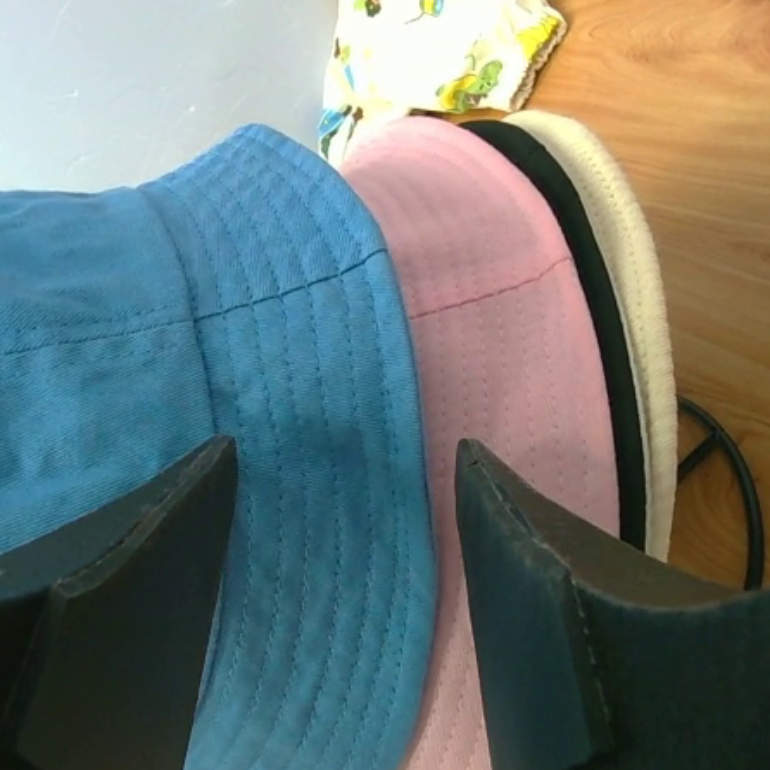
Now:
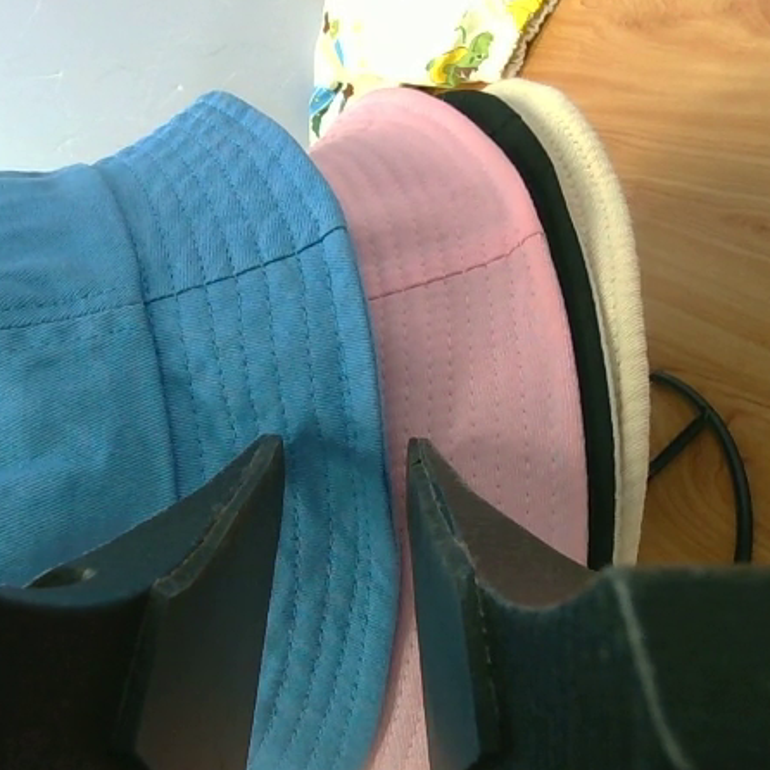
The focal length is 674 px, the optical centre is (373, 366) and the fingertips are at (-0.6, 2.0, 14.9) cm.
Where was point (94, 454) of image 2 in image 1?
[145, 465]
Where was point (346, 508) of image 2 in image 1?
[386, 518]
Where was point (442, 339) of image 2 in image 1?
[477, 357]
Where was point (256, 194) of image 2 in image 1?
[299, 219]
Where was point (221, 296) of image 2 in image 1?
[267, 314]
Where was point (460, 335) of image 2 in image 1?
[493, 354]
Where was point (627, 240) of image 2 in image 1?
[652, 266]
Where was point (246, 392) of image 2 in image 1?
[291, 407]
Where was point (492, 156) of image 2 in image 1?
[520, 185]
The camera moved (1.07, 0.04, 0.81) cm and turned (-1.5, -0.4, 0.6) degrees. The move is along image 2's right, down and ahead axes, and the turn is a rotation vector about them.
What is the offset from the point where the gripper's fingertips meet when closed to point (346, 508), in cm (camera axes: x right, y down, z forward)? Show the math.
Match in image 1: (386, 518)
Lens distortion: small
Corrected for the turn = (386, 518) rotated by (1.5, 0.4, -0.6) degrees = (392, 499)
Disparity in x = 392 - 346 = 46 px
Pixels from centre = 392 - 373 = 19 px
Depth = (focal length · move right - pixels from centre · move ahead) / disparity = (674 · 1.07 - 19 · 0.81) / 46 = (721.18 - 15.39) / 46 = 705.79 / 46 = 15.3 cm
Right of the camera = (x - centre x) · depth / focal length = (346 - 373) · 15.3 / 674 = -0.6 cm
Down from the camera = (y - centre y) · depth / focal length = (508 - 366) · 15.3 / 674 = 3.2 cm
Offset = (right, down, depth) - fingertips = (-0.6, 3.2, 15.3) - (-0.6, 2.0, 14.9) = (0.0, 1.2, 0.4) cm
Would closing now pinch that exact spot? maybe
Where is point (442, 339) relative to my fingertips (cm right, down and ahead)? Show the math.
Match in image 1: (477, 357)
Lens distortion: small
Corrected for the turn = (477, 357) rotated by (1.5, 0.4, -0.6) degrees = (482, 338)
Disparity in x = 482 - 442 = 40 px
Pixels from centre = 482 - 373 = 109 px
Depth = (focal length · move right - pixels from centre · move ahead) / disparity = (674 · 1.07 - 109 · 0.81) / 40 = (721.18 - 88.29) / 40 = 632.89 / 40 = 15.8 cm
Right of the camera = (x - centre x) · depth / focal length = (442 - 373) · 15.8 / 674 = 1.6 cm
Down from the camera = (y - centre y) · depth / focal length = (339 - 366) · 15.8 / 674 = -0.6 cm
Offset = (right, down, depth) - fingertips = (1.6, -0.6, 15.8) - (-0.6, 2.0, 14.9) = (2.2, -2.6, 0.9) cm
Would closing now pinch that exact spot? no
